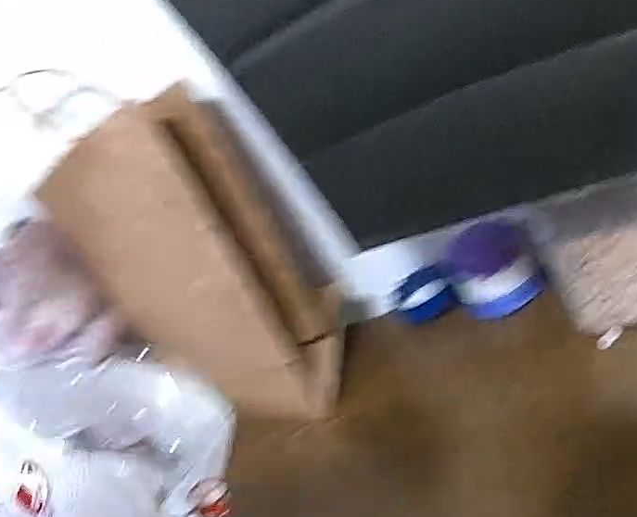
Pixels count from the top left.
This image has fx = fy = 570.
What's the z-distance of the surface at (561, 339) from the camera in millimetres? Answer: approximately 348 millimetres
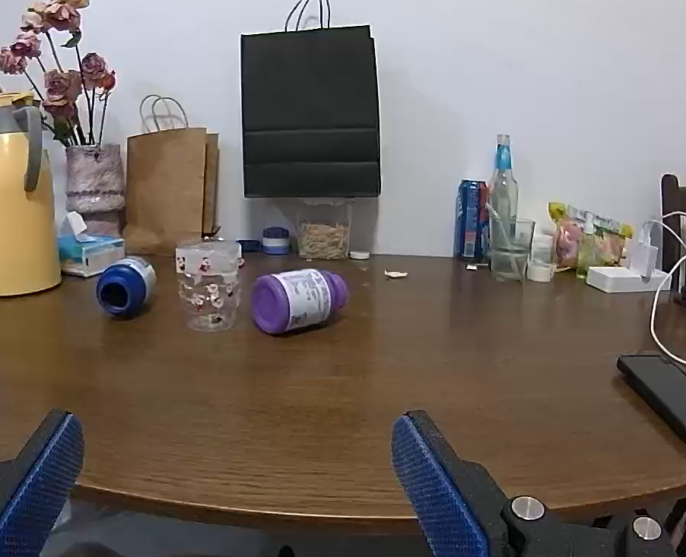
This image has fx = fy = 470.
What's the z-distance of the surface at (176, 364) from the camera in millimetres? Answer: approximately 398 millimetres
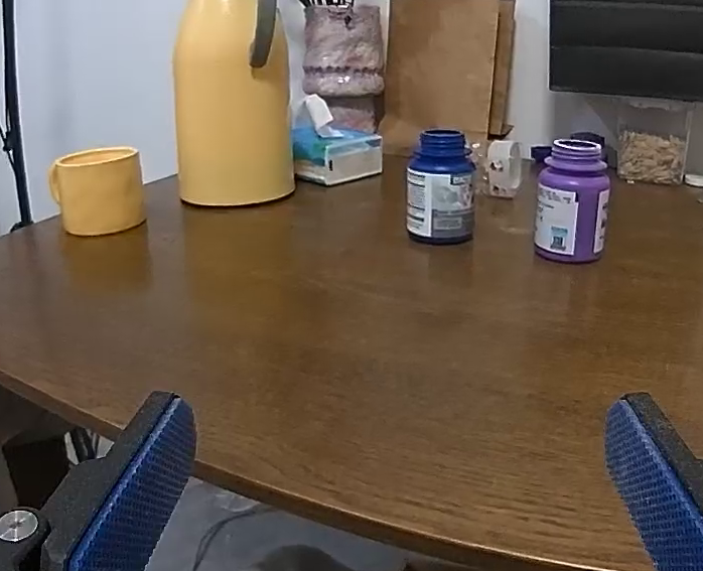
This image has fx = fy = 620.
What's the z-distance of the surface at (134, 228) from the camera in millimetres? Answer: approximately 628 millimetres
